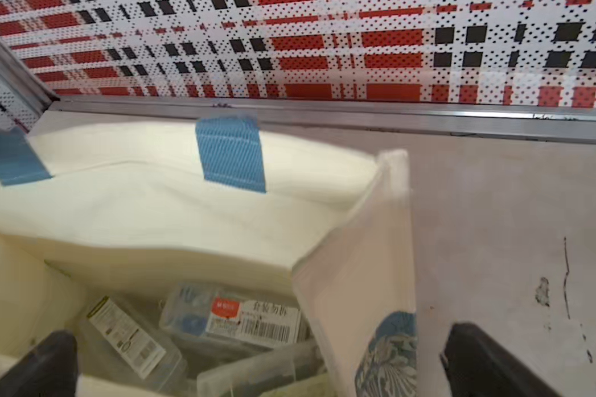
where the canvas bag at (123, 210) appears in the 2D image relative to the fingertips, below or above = above
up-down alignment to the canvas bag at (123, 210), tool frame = 6.5 centimetres down
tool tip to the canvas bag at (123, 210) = 18.8 centimetres
